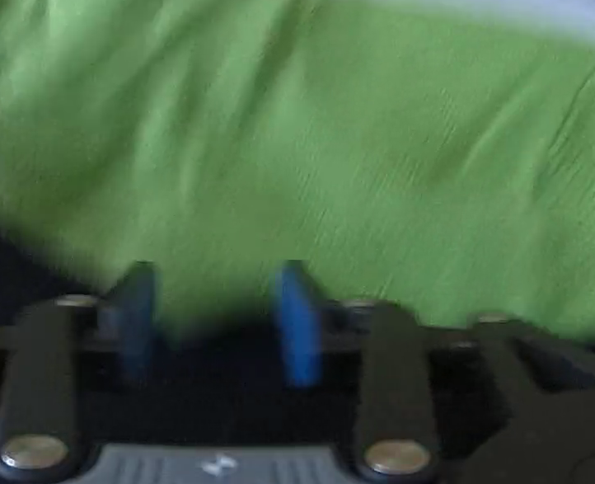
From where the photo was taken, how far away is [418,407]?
0.070m

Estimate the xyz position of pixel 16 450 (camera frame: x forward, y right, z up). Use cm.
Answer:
(5.7, -2.8, -2.3)

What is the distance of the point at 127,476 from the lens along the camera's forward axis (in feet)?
0.185

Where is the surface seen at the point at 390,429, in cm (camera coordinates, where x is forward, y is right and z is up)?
(6.6, 1.1, -2.1)

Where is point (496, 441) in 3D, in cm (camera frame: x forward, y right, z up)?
(6.2, 2.2, -2.2)

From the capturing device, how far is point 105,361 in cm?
8.3

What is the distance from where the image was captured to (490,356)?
0.082m

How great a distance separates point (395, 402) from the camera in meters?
0.071

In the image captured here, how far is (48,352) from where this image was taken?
3.00 inches

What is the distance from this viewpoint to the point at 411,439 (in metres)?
0.064

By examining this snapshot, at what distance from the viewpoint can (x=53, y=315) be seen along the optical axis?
0.087 m

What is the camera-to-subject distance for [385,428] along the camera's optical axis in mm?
66
